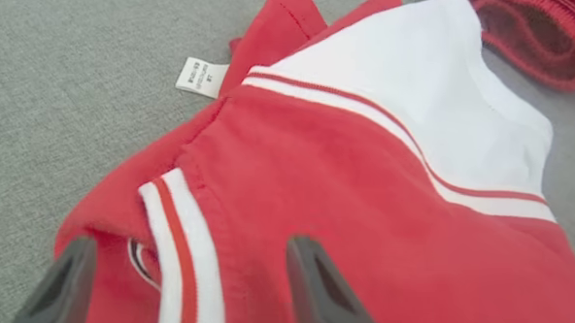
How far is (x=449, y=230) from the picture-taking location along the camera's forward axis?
0.17 metres

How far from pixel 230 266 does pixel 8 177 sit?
0.11 metres

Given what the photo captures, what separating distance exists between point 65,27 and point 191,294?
0.629 feet

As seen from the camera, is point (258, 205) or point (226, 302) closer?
point (226, 302)

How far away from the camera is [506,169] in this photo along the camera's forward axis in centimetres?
23.7

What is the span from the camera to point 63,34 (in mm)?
243

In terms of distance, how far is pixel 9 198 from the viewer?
0.538 ft

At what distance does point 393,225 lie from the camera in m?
0.16

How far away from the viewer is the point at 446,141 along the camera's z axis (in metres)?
0.23

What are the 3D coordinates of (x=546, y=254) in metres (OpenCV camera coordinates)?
(0.091, 0.034, 0.184)

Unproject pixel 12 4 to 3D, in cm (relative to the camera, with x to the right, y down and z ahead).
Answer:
(-15.2, -9.0, 25.1)

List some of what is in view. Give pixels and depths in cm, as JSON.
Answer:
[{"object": "garment", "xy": [390, 236], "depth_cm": 15.9}]

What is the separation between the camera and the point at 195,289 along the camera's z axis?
0.397ft

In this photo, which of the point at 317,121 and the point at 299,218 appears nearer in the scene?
the point at 299,218

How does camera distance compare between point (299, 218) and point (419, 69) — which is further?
point (419, 69)

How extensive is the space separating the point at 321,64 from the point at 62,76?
0.396ft

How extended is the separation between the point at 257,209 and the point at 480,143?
13.6 centimetres

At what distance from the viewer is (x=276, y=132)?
0.18 meters
